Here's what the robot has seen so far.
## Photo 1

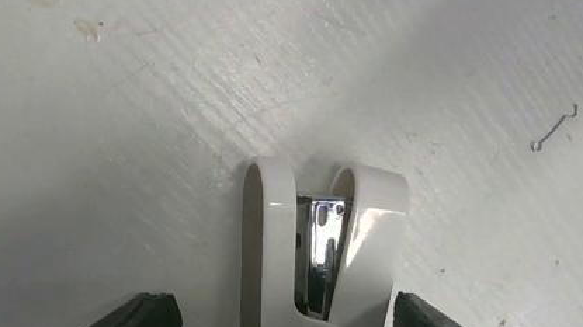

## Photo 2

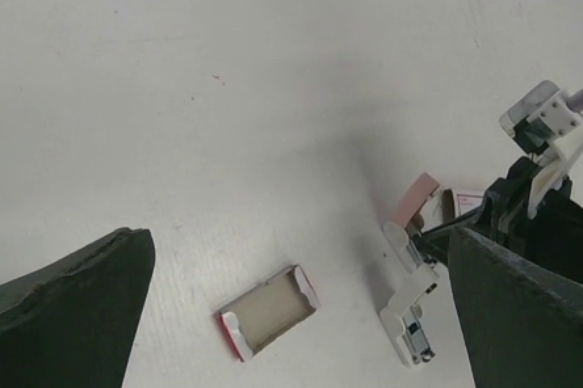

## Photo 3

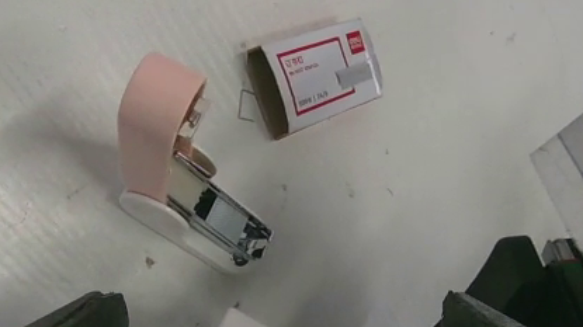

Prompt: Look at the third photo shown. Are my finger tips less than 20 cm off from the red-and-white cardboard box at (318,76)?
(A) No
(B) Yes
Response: (B)

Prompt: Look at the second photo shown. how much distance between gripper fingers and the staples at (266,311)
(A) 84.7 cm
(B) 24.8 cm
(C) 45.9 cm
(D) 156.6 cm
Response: (B)

